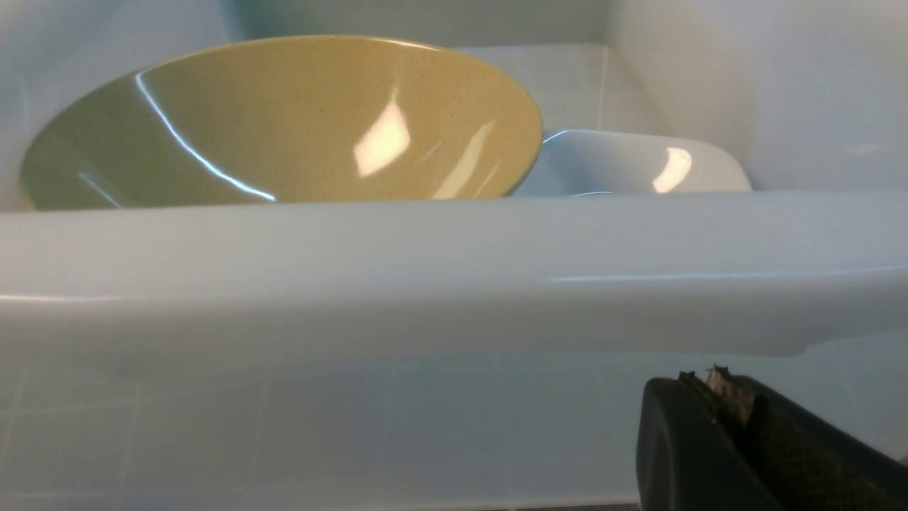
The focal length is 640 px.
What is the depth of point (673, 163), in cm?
36.5
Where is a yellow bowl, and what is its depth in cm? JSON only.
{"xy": [313, 118], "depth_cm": 37.5}
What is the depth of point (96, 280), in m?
0.124
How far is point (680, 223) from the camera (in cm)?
13.6
